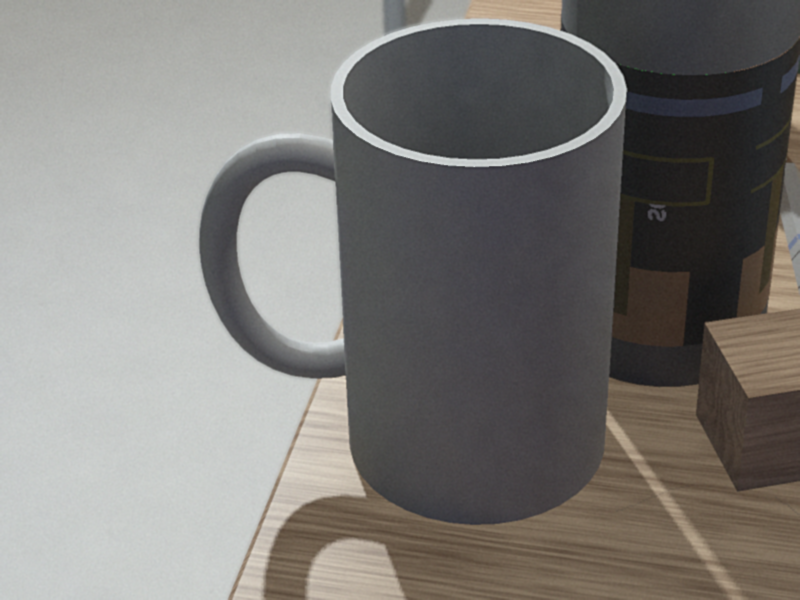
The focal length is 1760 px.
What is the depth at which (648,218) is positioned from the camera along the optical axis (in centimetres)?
47.2

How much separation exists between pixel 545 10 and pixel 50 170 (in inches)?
55.15

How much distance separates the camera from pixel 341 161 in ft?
1.382

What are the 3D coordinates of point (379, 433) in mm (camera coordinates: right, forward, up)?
(-5, 458, -35)

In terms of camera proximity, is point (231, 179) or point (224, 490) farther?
point (224, 490)

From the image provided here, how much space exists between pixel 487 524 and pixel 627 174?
3.92 inches

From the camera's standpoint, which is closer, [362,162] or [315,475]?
[362,162]

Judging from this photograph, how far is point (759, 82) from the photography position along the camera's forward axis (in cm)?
45.1

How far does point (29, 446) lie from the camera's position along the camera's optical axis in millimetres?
1631

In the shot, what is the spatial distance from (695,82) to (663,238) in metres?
0.048

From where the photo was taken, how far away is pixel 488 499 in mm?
456

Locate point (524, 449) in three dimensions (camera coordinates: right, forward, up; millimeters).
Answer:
(32, 448, -38)

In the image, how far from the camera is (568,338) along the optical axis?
0.434 m

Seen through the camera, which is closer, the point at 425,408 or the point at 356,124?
the point at 356,124

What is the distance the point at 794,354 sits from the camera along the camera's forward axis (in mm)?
464

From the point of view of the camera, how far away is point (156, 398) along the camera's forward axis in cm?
168.3

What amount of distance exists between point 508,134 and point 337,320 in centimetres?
131.2
